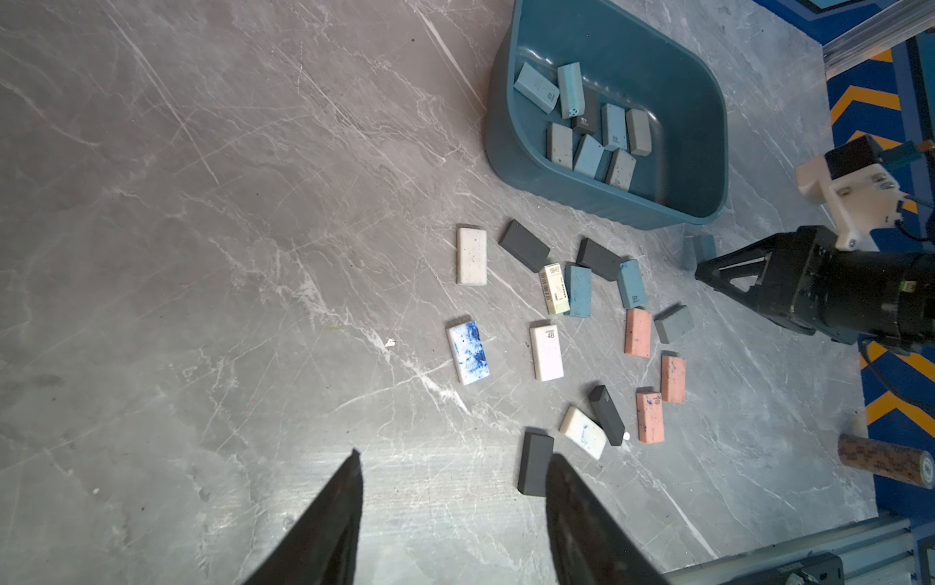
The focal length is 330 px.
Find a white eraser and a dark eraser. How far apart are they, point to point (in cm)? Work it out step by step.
White eraser: at (579, 427), depth ~ 29.3 cm
Dark eraser: at (527, 248), depth ~ 29.4 cm
Difference in the image plane ~ 15.7 cm
Depth difference = 29.4 - 29.3 = 0.1 cm
Distance = sqrt(difference in the image plane**2 + depth difference**2) = sqrt(15.7**2 + 0.1**2) = 15.7 cm
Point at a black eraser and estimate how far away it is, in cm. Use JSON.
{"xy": [602, 405], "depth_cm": 29.5}
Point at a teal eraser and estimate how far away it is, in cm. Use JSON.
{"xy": [533, 86], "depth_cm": 31.3}
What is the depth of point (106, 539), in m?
0.185
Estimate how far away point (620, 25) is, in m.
0.298
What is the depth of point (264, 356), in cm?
22.2
